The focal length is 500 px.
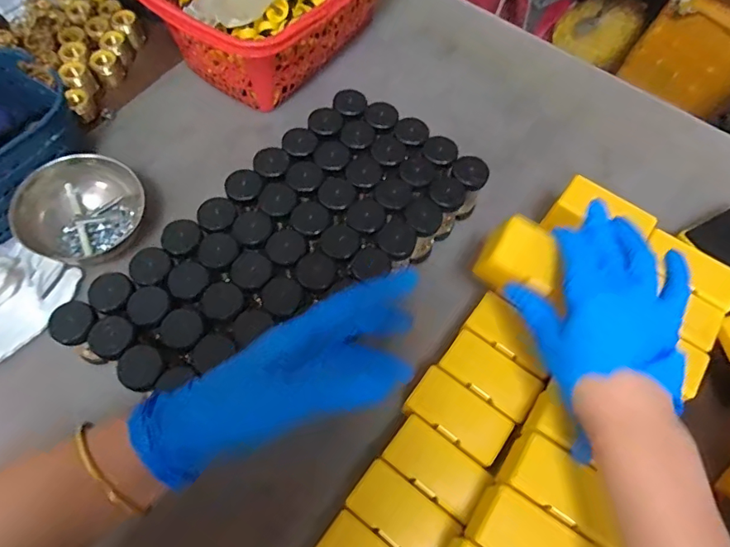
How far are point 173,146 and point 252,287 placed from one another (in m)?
0.229

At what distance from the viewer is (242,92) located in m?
0.549

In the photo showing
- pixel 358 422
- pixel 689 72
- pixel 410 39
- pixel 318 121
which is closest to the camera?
pixel 358 422

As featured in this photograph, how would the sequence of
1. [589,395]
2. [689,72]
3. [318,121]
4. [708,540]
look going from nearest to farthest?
[708,540], [589,395], [318,121], [689,72]

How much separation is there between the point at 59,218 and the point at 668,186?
0.638m

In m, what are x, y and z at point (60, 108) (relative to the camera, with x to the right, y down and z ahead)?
(-0.284, -0.154, 0.459)

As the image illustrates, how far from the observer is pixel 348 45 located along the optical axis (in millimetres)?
609

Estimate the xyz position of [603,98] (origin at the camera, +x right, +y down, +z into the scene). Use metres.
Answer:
(0.285, -0.210, 0.600)

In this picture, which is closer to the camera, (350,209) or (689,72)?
(350,209)

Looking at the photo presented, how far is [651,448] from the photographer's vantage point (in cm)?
27.3

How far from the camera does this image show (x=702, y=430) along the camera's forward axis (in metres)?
0.463

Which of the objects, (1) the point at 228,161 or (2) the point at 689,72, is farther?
(2) the point at 689,72

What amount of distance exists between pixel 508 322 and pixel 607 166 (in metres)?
0.266

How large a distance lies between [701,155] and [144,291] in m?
0.613

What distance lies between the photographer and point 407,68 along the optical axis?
0.603 metres

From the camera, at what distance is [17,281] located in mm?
442

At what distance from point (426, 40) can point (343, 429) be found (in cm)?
48.8

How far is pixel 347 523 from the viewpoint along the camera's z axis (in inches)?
14.32

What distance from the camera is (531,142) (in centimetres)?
57.5

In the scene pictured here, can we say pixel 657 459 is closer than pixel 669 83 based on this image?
Yes

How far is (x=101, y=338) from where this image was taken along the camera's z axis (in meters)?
0.385

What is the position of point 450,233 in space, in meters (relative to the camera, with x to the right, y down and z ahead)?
(0.088, -0.041, 0.515)

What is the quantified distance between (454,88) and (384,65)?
0.291ft
